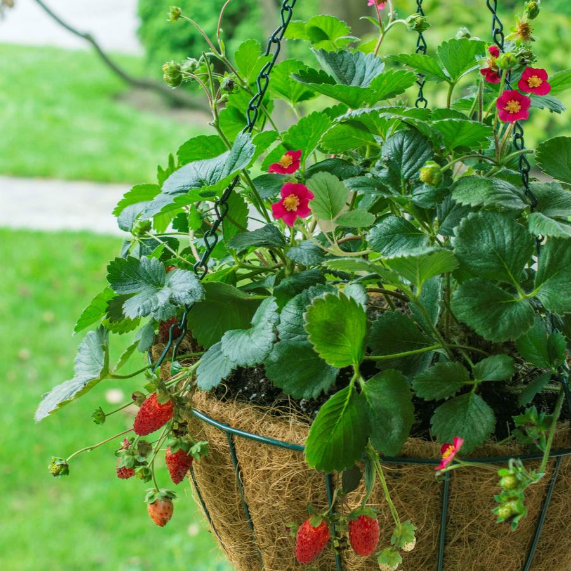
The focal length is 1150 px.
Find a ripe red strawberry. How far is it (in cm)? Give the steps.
Location: (311, 541)
Endpoints: (300, 563), (322, 520)
Span in pixels = √((322 - 300)² + (563 - 520)²) = 48 px
Actual span ≈ 3.0 cm
Depth = focal length · actual span / span in pixels = 1150 · 3.0 / 48 = 71.9 cm
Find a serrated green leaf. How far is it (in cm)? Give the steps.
Location: (82, 374)
Endpoints: (38, 422), (108, 333)
Span in pixels = √((108 - 38)² + (422 - 333)²) = 113 px
Actual span ≈ 7.6 cm
Depth = focal length · actual span / span in pixels = 1150 · 7.6 / 113 = 77.3 cm
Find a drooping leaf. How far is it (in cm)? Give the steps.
Location: (389, 411)
Endpoints: (387, 370), (391, 455)
Span in pixels = √((391 - 387)² + (455 - 370)²) = 85 px
Actual span ≈ 5.1 cm
Depth = focal length · actual span / span in pixels = 1150 · 5.1 / 85 = 69.0 cm
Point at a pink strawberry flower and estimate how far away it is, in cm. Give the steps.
Location: (292, 203)
Endpoints: (282, 219), (304, 184)
Span in pixels = √((304 - 282)² + (219 - 184)²) = 41 px
Actual span ≈ 2.6 cm
Depth = focal length · actual span / span in pixels = 1150 · 2.6 / 41 = 72.9 cm
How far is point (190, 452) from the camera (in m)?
0.737
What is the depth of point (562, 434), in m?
0.712
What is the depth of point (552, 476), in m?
0.722
